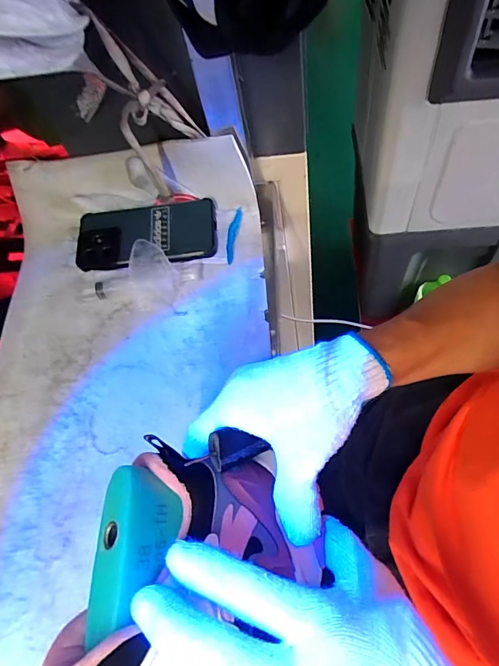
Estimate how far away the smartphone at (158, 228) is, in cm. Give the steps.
Edges: (77, 245), (217, 227)
Actual span across the line of sight ≈ 16.9 cm
Span in the image = √((217 - 77)² + (245 - 227)²) = 141 px
Focal length ≈ 410 px
Distance = focal length × actual span / span in the image = 410 × 16.9 / 141 = 49.1 cm
